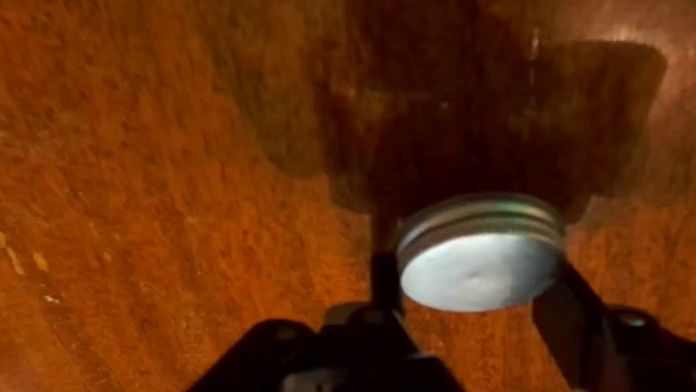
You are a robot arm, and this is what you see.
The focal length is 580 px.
Input: Tell me the distance between the camera and the point at [591, 224].
Output: About 163mm
Input: Give the range difference of the glossy wooden table @ [86, 178] relative to the cap @ [482, 269].
Output: About 26mm
Input: how much deeper in the frame is the point at [91, 251] than the point at [627, 113]
Output: About 38mm
Input: Between the point at [53, 234] and the point at [607, 140], which is at greater depth?
Output: The point at [53, 234]
